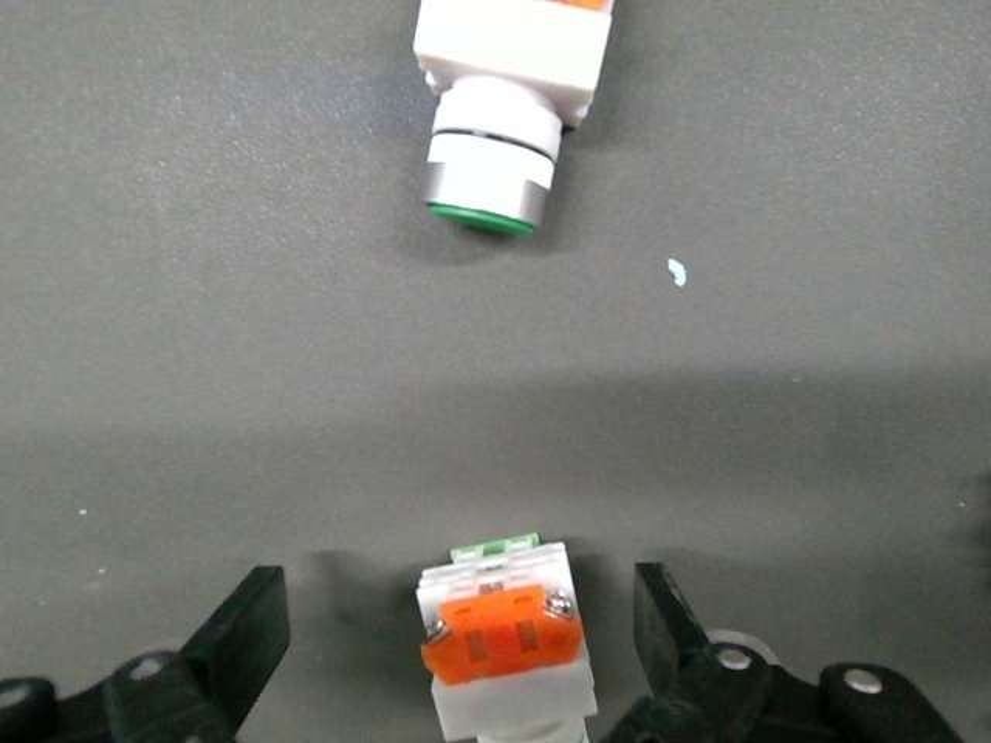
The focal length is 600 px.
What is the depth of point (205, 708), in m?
0.09
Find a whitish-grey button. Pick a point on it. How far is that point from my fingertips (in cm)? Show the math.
Where the fingertips would meet: at (462, 604), depth ≈ 16.4 cm
Whitish-grey button: at (502, 649), depth ≈ 13.5 cm
Forward = object depth - fingertip depth = 13.5 - 16.4 = -2.9 cm
Right of the fingertips ≈ 1.1 cm
Down from the fingertips ≈ -0.1 cm
Distance = √(forward² + right² + down²) = √((-2.9)² + 1.1² + (-0.1)²) = 3.1 cm
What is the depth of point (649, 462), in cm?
15.8
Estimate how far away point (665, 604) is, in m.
0.13
